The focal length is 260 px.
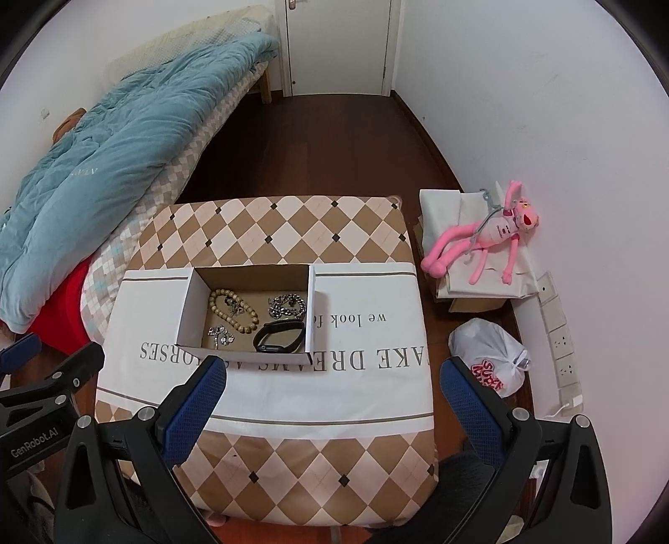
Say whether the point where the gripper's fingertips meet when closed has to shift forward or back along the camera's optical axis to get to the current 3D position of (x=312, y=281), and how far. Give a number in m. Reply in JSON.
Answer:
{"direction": "forward", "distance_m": 0.198}

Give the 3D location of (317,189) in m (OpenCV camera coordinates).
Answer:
(-0.073, -0.450, 1.168)

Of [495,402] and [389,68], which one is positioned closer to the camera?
[495,402]

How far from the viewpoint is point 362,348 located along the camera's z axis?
0.358 meters

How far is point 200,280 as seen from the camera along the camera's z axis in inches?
14.17

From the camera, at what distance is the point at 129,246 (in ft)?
1.463

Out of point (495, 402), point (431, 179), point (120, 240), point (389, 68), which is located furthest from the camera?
point (389, 68)

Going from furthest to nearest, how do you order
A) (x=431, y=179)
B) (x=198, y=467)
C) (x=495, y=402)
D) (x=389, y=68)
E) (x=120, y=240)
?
(x=389, y=68) > (x=431, y=179) > (x=120, y=240) > (x=198, y=467) > (x=495, y=402)

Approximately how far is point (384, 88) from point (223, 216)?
7.019 ft

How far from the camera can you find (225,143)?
140.9 cm

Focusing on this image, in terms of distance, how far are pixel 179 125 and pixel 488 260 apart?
104.4cm

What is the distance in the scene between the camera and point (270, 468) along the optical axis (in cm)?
27.3

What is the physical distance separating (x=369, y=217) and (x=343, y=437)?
0.378m

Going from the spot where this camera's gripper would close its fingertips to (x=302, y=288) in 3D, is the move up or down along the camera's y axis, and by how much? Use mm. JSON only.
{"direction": "up", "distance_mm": 31}

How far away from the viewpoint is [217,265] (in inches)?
16.70

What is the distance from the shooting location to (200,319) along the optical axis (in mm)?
357

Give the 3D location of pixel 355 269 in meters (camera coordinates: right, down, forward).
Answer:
(0.037, -0.024, 0.421)

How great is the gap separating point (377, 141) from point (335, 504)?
167.0 cm

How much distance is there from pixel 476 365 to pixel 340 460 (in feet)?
1.743

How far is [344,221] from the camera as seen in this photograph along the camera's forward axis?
47.1cm

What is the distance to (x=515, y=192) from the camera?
0.650 meters

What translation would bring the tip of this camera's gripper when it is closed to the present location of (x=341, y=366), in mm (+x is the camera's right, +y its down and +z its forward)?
(12, 77, 216)

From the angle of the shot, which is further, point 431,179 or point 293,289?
point 431,179

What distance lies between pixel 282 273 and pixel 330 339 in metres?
0.116

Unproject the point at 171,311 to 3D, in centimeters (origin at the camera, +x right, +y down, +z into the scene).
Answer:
(-27.5, 4.6, 37.9)

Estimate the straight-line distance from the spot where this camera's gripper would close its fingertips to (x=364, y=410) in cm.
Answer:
23.2

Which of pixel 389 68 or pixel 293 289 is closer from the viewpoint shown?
pixel 293 289
